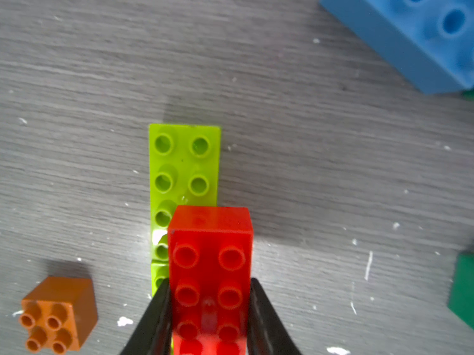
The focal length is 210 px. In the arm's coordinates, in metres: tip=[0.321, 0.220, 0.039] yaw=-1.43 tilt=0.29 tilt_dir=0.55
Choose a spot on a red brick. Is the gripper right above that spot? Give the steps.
Red brick: at (210, 257)
Where the gripper would land: (213, 288)
Offset right in the image ≈ 0.000 m
Offset up in the image ≈ 0.022 m
Image right, in the arm's axes = (cos(yaw), sin(yaw)) = (cos(-1.43), sin(-1.43)) = (0.140, -0.990)
Image up, in the arm's axes = (-sin(yaw), cos(yaw)) = (0.990, 0.140)
Move = offset right × image right + offset up × image up = 0.000 × (0.140, -0.990) + 0.022 × (0.990, 0.140) = (0.022, 0.003) m
Target = tip + move = (0.321, 0.220) + (0.022, 0.003) = (0.343, 0.223) m
Distance to move = √(0.022² + 0.003²) = 0.022 m
Lined up (within 0.02 m)? 0.022 ≥ 0.02, so no
